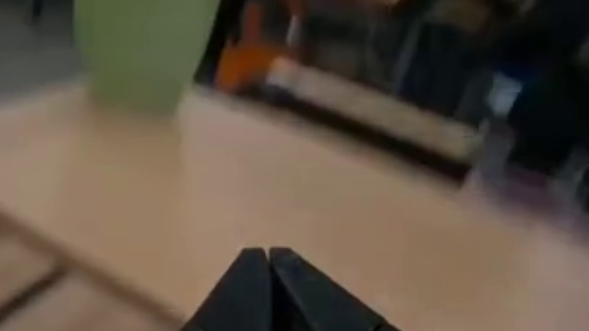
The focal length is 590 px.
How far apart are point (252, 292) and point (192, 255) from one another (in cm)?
15.2

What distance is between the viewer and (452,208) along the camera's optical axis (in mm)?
338

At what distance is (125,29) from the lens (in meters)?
0.320

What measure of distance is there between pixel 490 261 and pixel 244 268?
232mm

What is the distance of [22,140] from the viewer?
0.894 feet

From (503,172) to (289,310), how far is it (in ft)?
2.210

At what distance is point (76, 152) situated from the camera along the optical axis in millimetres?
274

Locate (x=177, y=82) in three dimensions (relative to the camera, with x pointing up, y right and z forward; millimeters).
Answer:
(52, -73, 358)

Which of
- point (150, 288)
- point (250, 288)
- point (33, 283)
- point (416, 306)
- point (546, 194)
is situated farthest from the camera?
point (546, 194)

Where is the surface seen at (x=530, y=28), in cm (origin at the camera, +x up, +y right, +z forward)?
(8.7, 14.8, 39.4)

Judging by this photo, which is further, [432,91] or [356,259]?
[432,91]

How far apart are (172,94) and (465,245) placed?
19.0 cm

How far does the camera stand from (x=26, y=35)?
2.775m

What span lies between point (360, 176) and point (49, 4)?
3441 millimetres

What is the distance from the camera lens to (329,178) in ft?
1.072

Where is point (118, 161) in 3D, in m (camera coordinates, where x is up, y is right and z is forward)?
(0.002, -0.086, 0.277)

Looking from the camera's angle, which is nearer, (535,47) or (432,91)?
(535,47)

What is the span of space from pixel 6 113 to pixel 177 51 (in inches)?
4.04

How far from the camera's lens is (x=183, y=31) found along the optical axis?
330mm

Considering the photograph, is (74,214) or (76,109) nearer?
(74,214)

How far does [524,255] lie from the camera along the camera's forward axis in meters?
0.316

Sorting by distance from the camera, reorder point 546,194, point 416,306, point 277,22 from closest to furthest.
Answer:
1. point 416,306
2. point 546,194
3. point 277,22

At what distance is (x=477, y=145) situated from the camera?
78.2 centimetres
